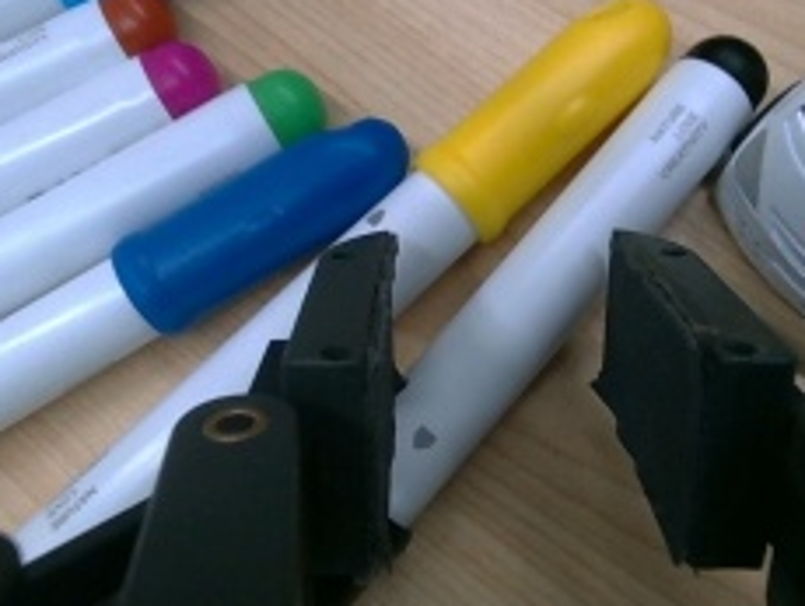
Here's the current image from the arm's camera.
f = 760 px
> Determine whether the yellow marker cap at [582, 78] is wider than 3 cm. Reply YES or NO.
NO
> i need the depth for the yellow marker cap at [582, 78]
Around 117 mm.
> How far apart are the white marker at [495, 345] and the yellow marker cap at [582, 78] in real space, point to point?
Just about 43 mm.
